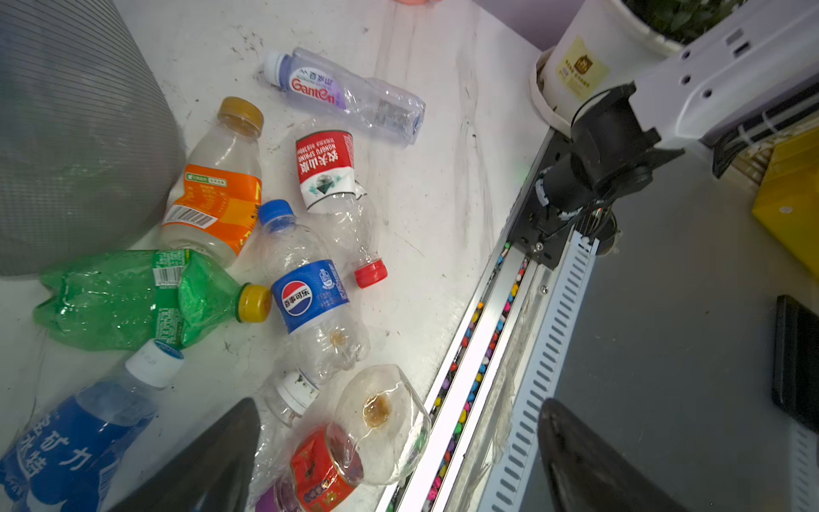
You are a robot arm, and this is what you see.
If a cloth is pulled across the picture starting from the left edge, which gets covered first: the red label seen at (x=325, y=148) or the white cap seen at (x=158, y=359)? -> the white cap
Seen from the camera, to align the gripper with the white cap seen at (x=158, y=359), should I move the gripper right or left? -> left
